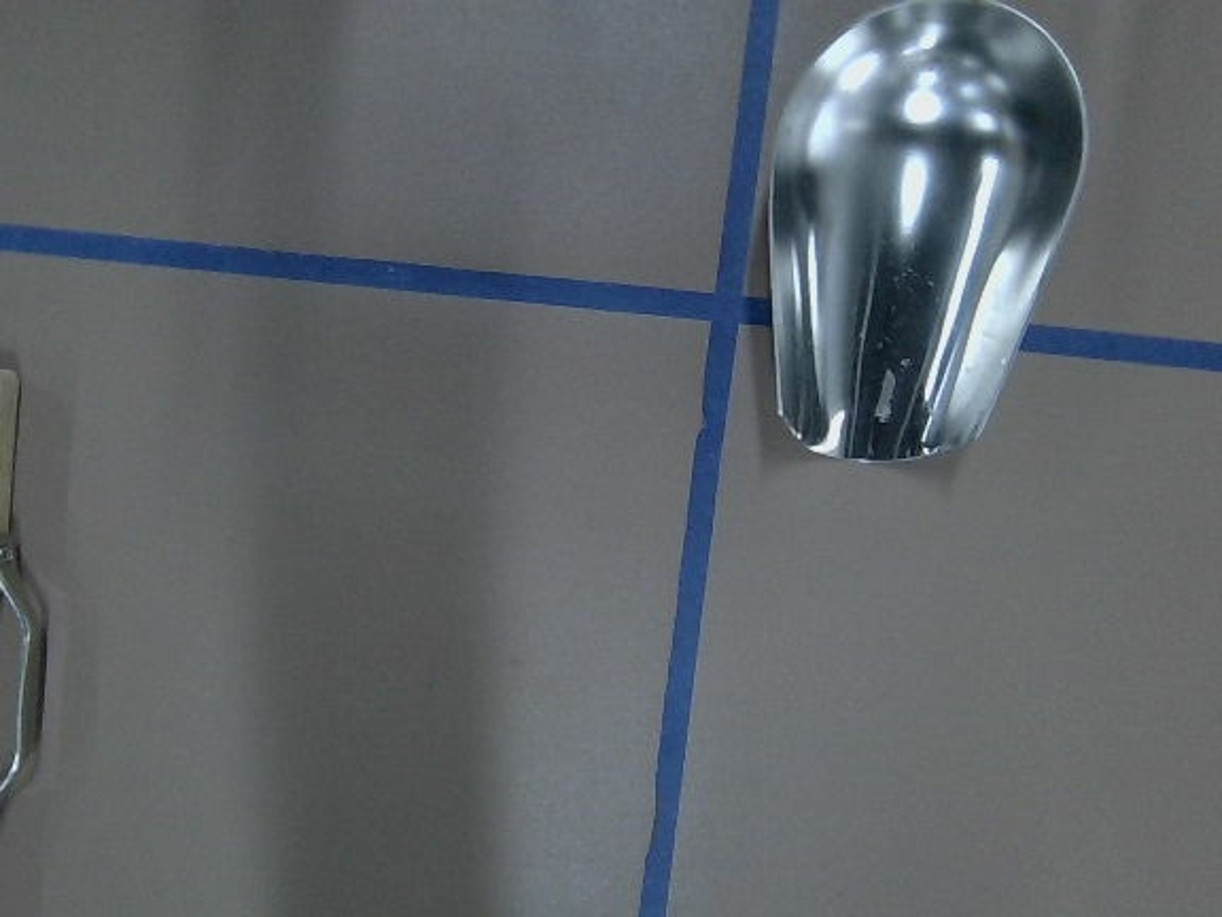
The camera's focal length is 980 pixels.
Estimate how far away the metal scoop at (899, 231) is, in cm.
31.0
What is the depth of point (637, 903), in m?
0.374
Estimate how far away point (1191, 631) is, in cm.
35.5
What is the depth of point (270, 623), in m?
0.374
